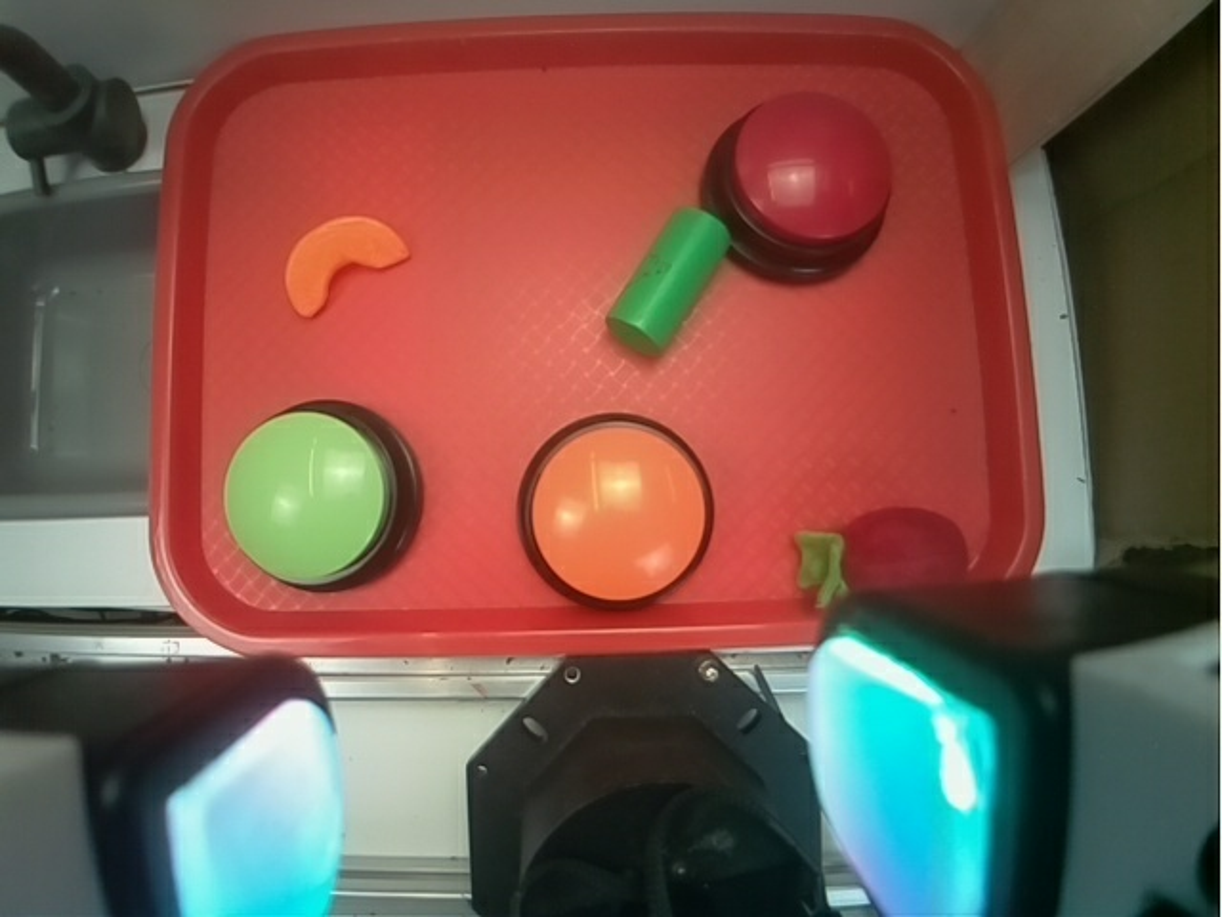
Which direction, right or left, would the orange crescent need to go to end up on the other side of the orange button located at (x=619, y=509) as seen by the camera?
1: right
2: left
1
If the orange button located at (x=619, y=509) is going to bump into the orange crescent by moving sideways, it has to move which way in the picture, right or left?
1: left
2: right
1
